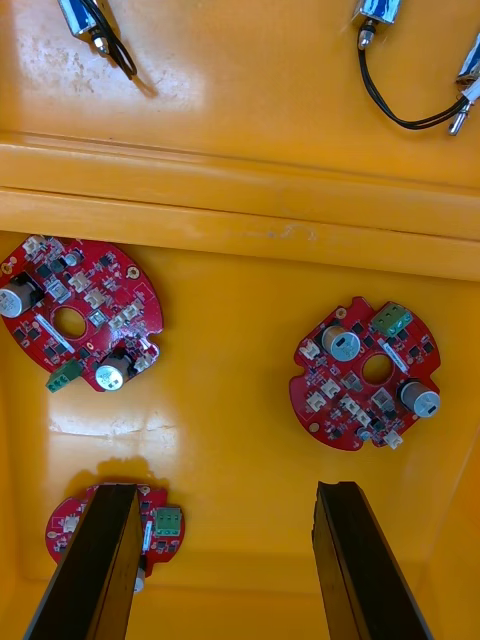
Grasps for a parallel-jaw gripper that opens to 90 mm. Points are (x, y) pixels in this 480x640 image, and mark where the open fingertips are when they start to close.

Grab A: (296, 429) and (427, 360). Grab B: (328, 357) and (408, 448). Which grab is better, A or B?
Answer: A

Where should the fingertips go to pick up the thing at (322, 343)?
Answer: [[299, 437], [435, 374]]

